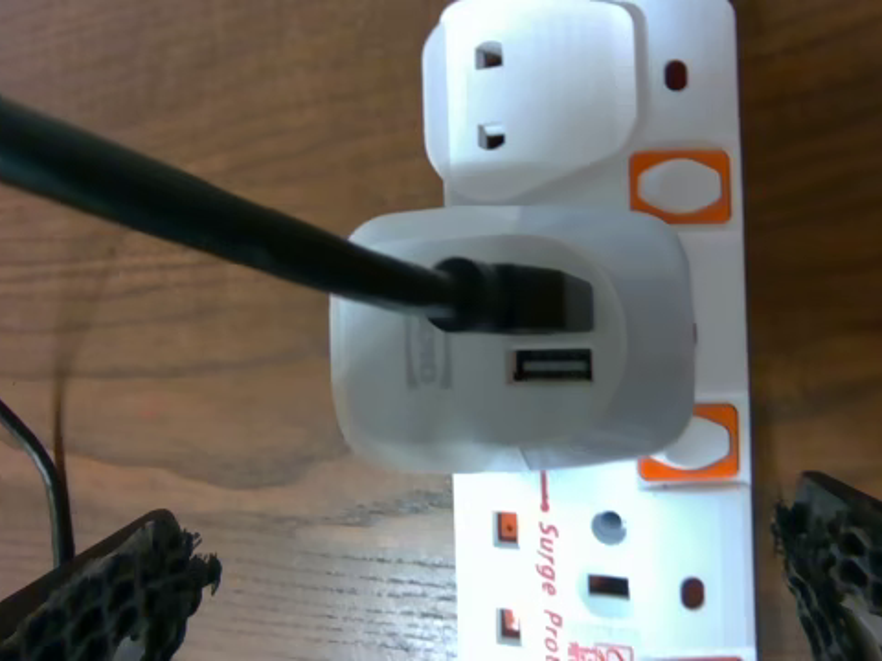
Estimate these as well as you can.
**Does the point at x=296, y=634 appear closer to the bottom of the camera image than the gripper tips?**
Yes

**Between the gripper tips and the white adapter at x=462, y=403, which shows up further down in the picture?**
The gripper tips

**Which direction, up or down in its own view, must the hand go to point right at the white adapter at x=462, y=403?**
Up

